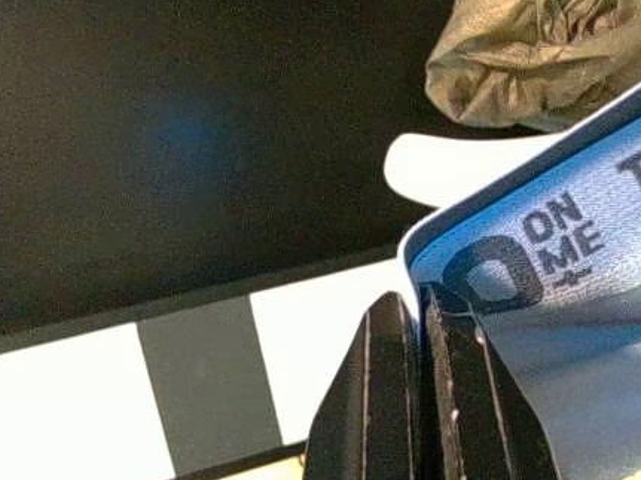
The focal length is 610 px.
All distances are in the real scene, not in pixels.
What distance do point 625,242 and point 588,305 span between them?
0.021m

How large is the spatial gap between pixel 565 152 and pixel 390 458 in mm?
86

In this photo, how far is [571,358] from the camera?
123mm

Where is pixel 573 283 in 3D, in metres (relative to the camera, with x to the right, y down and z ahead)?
(0.055, 0.009, 0.129)

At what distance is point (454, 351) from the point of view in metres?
0.087

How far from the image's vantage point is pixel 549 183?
132 mm

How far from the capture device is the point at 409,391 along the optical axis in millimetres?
82

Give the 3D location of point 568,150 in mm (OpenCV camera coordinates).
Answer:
(55, -20, 129)

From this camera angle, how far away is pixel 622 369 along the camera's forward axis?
0.120m

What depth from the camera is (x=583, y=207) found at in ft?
0.442

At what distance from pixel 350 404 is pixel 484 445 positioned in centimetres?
1.8

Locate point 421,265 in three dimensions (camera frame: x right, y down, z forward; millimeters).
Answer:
(22, 5, 128)

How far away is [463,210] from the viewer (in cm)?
12.7

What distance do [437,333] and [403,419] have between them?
1.9 centimetres

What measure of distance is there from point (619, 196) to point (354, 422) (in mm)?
95

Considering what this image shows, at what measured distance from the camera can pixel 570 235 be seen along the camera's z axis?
0.134 meters

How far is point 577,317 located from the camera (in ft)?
0.412
